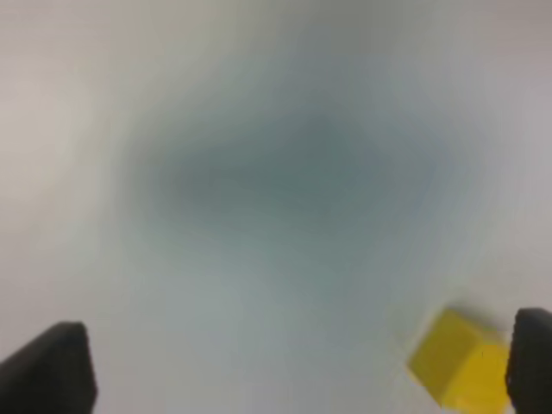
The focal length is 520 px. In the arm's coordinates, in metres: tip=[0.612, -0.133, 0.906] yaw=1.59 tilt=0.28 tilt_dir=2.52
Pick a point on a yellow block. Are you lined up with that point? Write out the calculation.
Yellow block: at (456, 358)
Where the gripper would land: (222, 218)
Gap right in the image ≈ 0.124 m
Gap up in the image ≈ -0.077 m
Image right, in the arm's axes = (cos(yaw), sin(yaw)) = (cos(1.59), sin(1.59)) = (-0.019, 1.000)
Image up, in the arm's axes = (-sin(yaw), cos(yaw)) = (-1.000, -0.019)
Move = gap right * image right + gap up * image up = 0.124 * (-0.019, 1.000) + (-0.077) * (-1.000, -0.019) = (0.075, 0.125) m
Target = tip + move = (0.612, -0.133) + (0.075, 0.125) = (0.687, -0.008) m
Distance to move = sqrt(0.075^2 + 0.125^2) = 0.146 m
Lined up (within 0.02 m)? 0.146 >= 0.02, so no
